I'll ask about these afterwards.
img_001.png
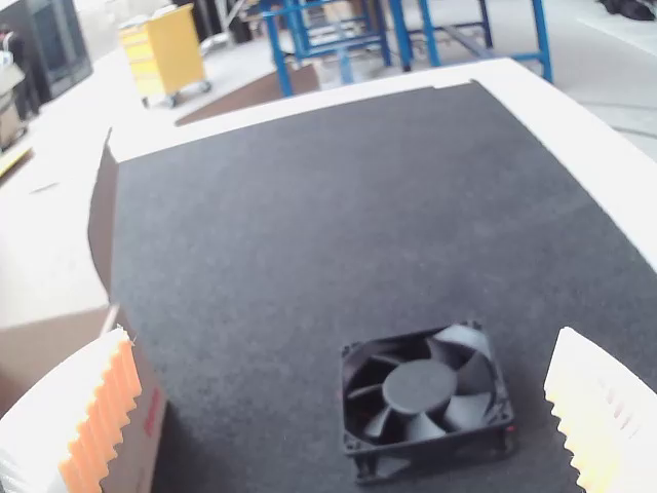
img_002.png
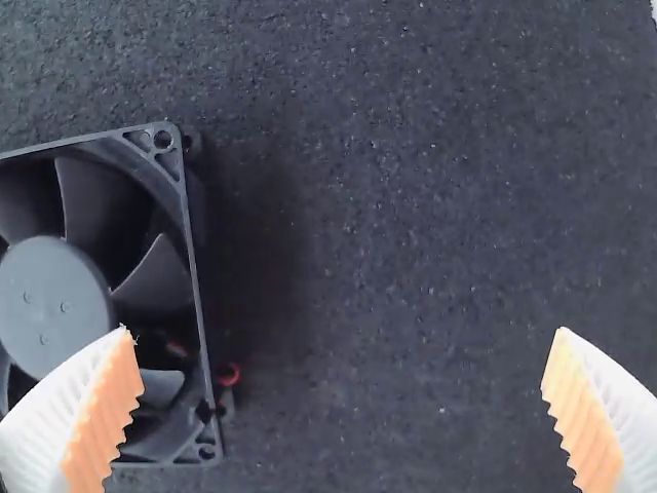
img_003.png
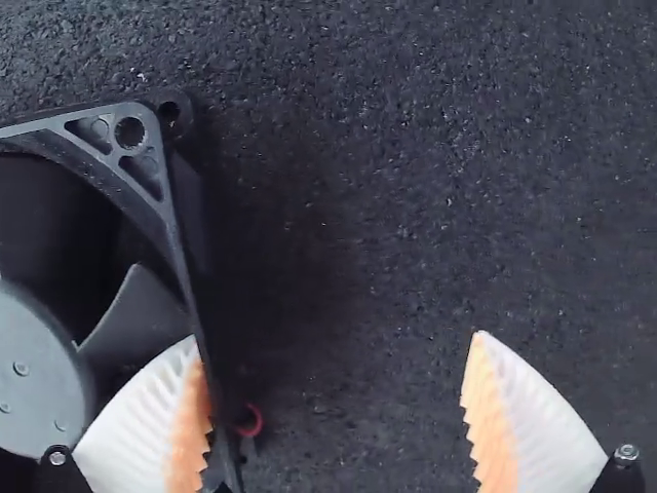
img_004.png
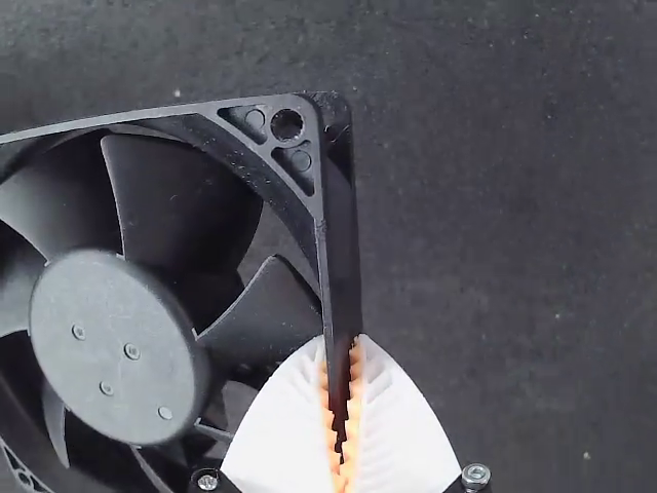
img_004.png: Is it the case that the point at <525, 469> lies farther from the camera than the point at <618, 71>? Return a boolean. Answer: true
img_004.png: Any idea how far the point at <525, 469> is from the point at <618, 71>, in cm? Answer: I get 19.1 centimeters.
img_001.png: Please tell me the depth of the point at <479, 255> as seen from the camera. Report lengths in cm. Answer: About 46.9 centimeters.
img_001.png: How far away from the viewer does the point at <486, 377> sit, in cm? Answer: It's 31.3 centimeters away.
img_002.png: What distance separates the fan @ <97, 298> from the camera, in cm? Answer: Approximately 13.6 centimeters.
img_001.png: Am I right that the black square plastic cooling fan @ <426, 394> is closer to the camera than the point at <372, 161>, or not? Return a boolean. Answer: true
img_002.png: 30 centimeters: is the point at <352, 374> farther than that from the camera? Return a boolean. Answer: false
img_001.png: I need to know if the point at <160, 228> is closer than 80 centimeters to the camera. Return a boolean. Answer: true
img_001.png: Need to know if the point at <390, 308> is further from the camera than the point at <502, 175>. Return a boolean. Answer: false
